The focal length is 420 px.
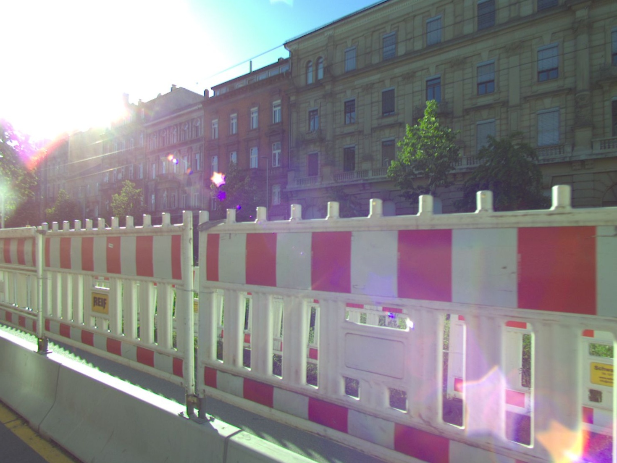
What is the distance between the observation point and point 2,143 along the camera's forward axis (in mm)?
12302

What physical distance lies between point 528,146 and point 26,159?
866 inches

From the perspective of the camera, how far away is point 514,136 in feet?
72.7

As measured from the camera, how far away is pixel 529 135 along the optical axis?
2580cm

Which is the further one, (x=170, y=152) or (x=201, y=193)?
(x=170, y=152)

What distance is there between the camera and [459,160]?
15.0 meters

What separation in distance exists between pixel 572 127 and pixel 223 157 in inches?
1171

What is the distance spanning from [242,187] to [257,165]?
25.3 meters

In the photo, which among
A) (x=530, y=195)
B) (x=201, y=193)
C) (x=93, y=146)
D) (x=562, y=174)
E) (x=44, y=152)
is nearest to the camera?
(x=44, y=152)

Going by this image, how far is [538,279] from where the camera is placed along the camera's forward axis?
41.7 ft

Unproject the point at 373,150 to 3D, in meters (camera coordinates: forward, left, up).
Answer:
(32.16, -4.81, 5.93)

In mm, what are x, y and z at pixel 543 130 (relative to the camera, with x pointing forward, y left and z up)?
(25532, -13643, 5703)

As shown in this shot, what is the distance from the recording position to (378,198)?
31.5m

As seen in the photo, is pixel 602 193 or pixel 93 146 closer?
pixel 602 193

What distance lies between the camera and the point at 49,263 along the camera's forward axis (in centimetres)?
358

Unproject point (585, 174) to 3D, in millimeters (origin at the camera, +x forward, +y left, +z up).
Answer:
(23873, -14936, 3017)

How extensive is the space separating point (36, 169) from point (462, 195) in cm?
2374

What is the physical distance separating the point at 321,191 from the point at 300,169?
3.38 metres

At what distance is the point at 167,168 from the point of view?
48930 millimetres

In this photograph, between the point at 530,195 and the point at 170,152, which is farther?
the point at 170,152

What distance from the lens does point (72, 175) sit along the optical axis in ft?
220

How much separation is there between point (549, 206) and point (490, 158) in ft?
22.8

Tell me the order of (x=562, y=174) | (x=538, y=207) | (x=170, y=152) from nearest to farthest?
1. (x=538, y=207)
2. (x=562, y=174)
3. (x=170, y=152)
